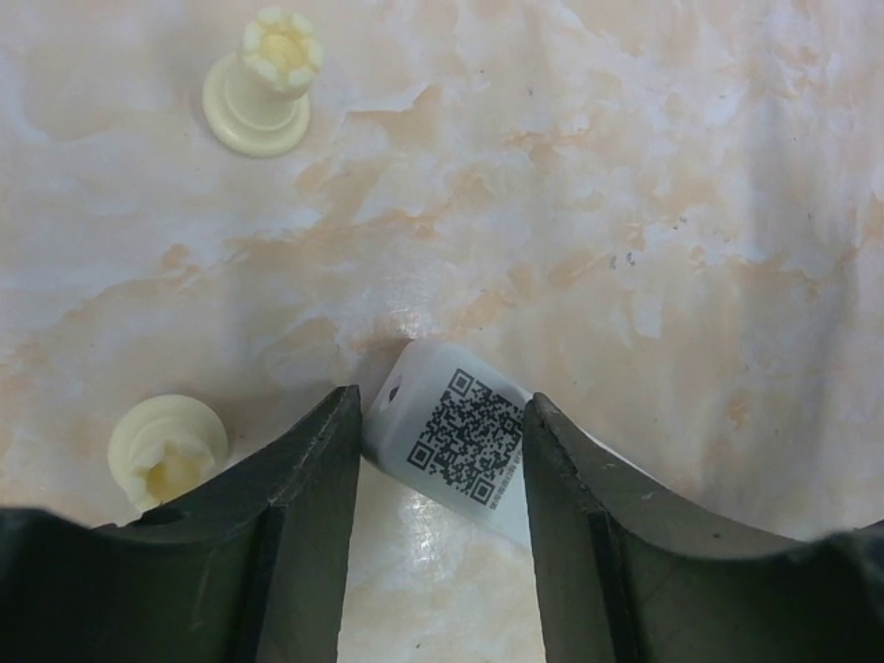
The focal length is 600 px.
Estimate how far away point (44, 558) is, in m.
0.036
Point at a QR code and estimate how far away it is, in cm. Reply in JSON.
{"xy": [467, 452], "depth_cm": 14.6}
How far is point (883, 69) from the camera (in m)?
0.253
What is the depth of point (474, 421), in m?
0.147
